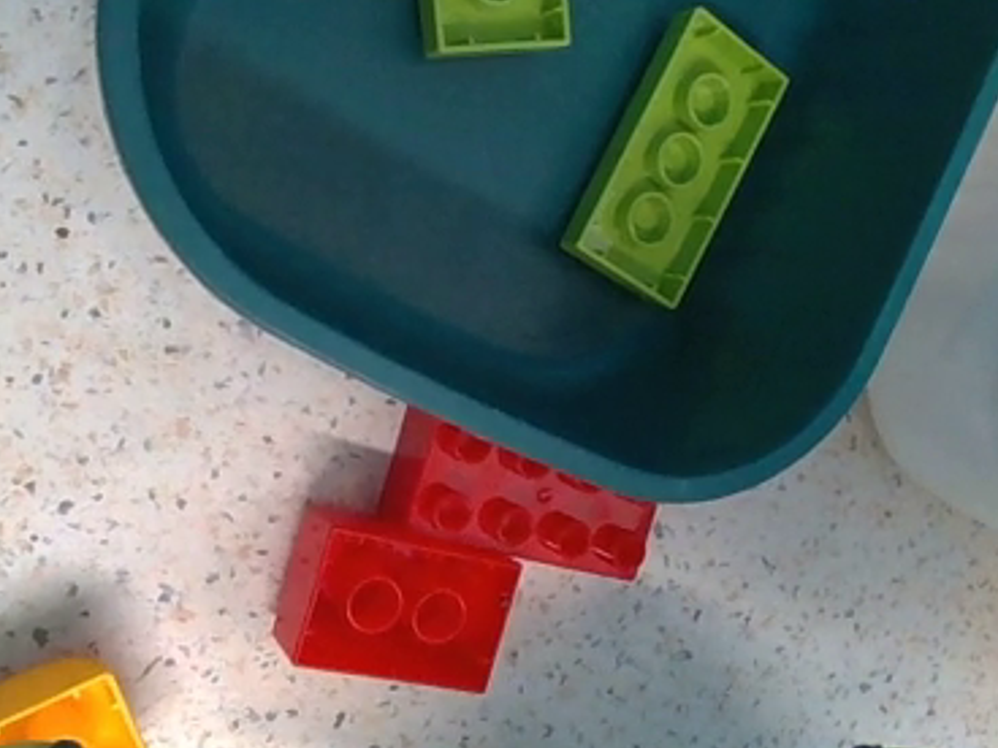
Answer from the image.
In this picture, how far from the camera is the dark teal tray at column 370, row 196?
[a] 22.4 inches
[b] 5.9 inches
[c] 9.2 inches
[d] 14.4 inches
c
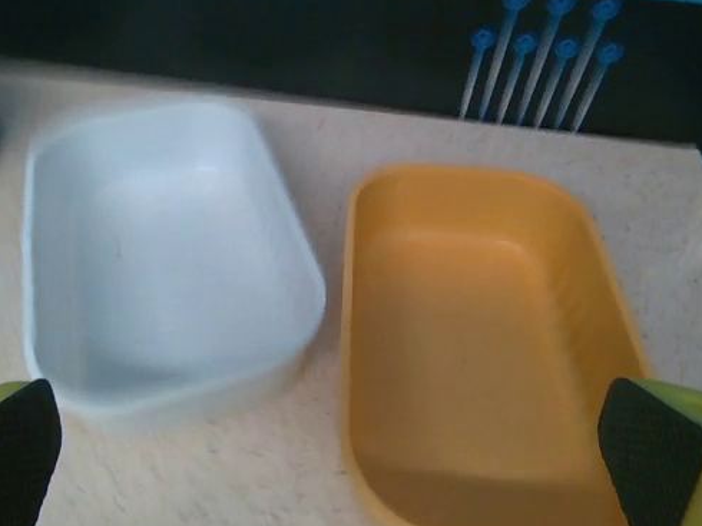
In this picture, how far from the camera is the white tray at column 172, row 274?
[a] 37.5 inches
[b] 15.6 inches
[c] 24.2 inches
b
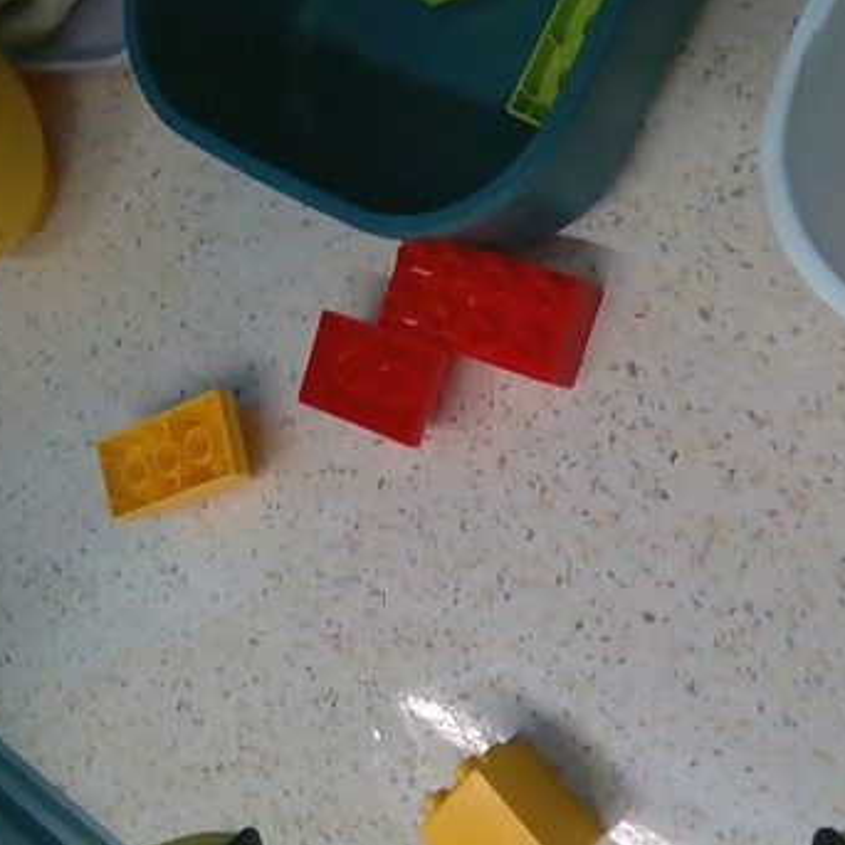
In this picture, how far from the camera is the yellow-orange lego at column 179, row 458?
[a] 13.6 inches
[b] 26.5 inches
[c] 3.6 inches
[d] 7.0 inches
a
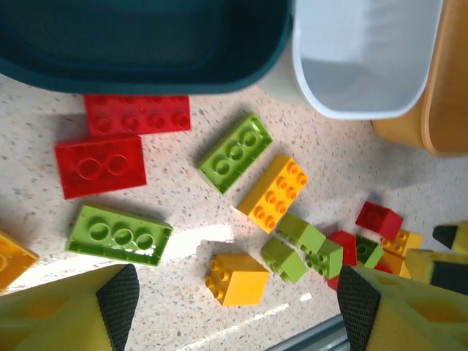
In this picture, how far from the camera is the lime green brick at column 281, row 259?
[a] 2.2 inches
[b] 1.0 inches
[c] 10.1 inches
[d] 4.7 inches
c
